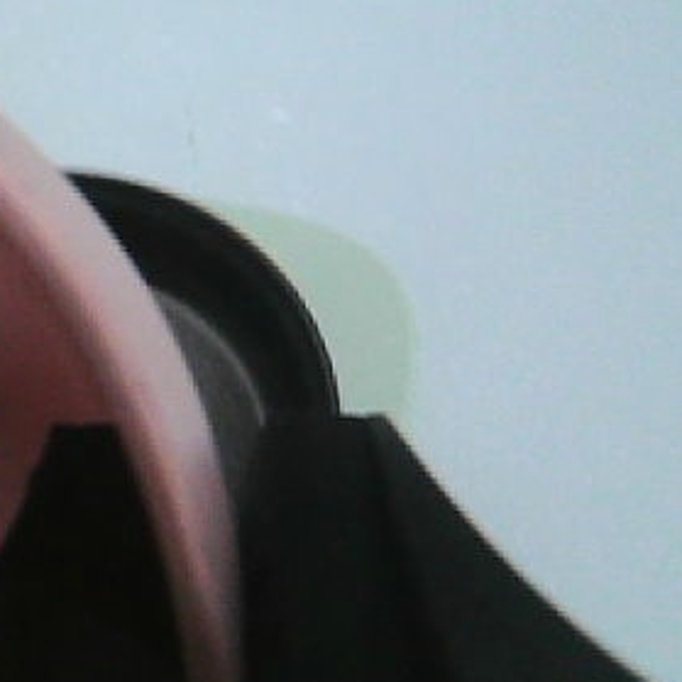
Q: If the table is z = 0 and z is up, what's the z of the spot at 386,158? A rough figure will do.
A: 0 millimeters
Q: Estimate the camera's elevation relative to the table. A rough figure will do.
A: 336 millimeters
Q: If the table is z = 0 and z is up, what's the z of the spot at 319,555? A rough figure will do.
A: 243 millimeters
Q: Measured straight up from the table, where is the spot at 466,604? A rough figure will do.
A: 252 millimeters
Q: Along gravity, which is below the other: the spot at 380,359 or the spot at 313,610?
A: The spot at 380,359
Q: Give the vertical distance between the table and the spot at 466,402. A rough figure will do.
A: 0 millimeters
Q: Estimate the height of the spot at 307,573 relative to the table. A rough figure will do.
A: 244 millimeters
